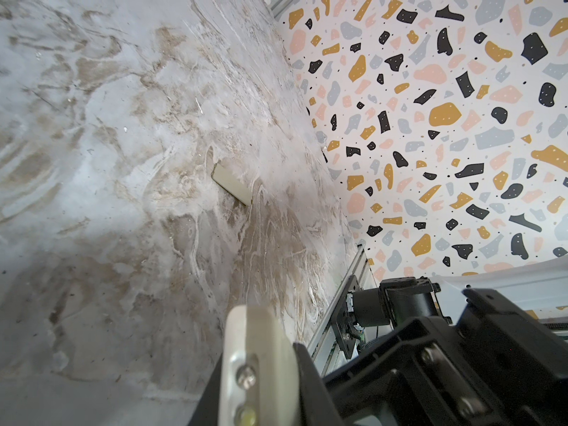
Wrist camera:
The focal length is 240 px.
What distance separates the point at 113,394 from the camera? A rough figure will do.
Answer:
The point at 113,394 is at a depth of 12 centimeters.
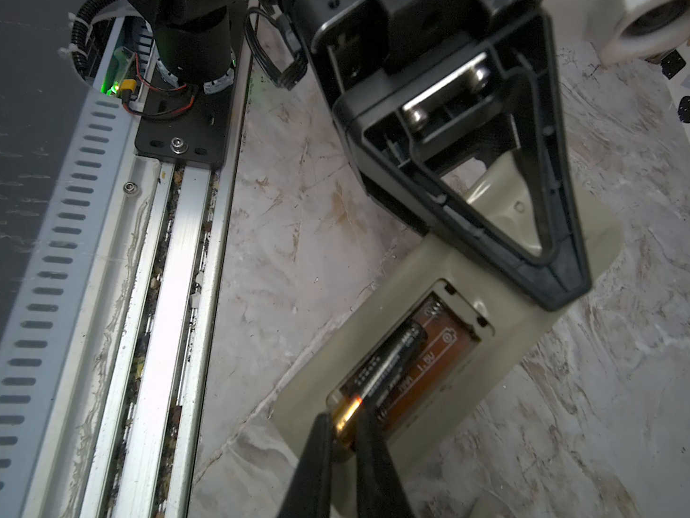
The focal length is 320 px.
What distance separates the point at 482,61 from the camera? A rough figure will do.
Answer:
The point at 482,61 is at a depth of 9 centimeters.
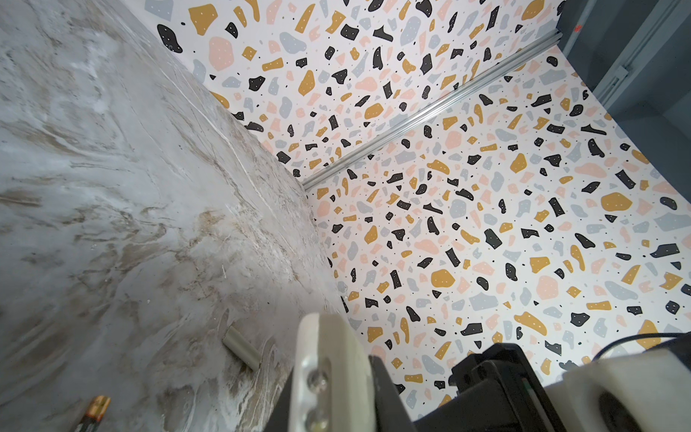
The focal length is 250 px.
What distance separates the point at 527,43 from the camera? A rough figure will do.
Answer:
The point at 527,43 is at a depth of 86 centimeters.
